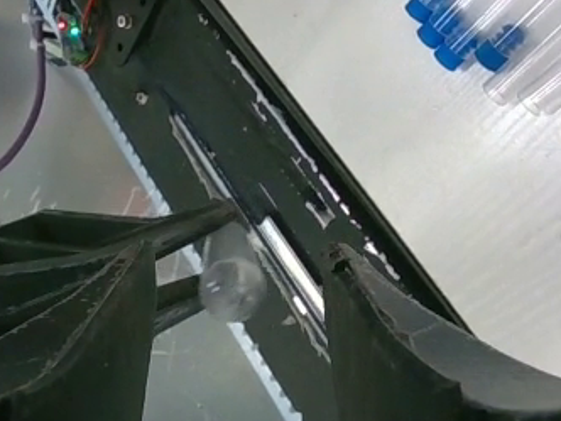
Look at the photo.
(1) Which has the lower depth value, the spot at pixel (359, 267) or the spot at pixel (433, 48)?
Solution: spot at pixel (359, 267)
(2) How far does the camera sit from the spot at pixel (168, 305)? Give it in millimeters.
Solution: 175
(3) Can you tell if the spot at pixel (245, 413) is more than 890 mm away from the camera? Write 1 for yes and 0 for no.
Solution: 0
(4) Which would the camera see as farther away: the spot at pixel (206, 278) or the spot at pixel (213, 198)?
Solution: spot at pixel (213, 198)
(5) What's the as-the-crow-flies distance from the spot at pixel (433, 48) to the spot at pixel (179, 239)? Give it in millimeters.
Solution: 177
(6) What's the distance from my viewpoint to the spot at pixel (179, 239)? Give it in millimeters.
Solution: 176
